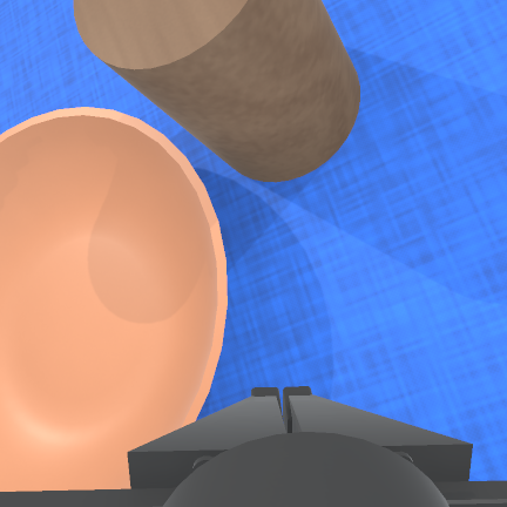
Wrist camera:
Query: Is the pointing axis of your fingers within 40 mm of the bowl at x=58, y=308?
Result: Nope.
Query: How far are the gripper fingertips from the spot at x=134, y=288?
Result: 68 mm.
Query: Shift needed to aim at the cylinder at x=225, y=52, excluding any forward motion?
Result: 15 mm left, then 90 mm up.
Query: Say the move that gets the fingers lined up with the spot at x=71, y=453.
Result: 67 mm left, then 33 mm down.
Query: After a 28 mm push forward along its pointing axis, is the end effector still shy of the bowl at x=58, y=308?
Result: Yep.
